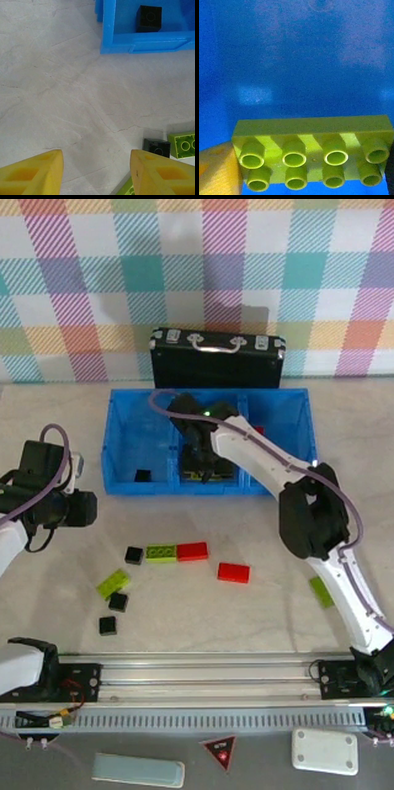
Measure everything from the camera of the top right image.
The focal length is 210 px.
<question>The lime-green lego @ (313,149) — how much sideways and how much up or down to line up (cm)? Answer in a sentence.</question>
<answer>I'd say 0.1cm left and 0.7cm up.</answer>
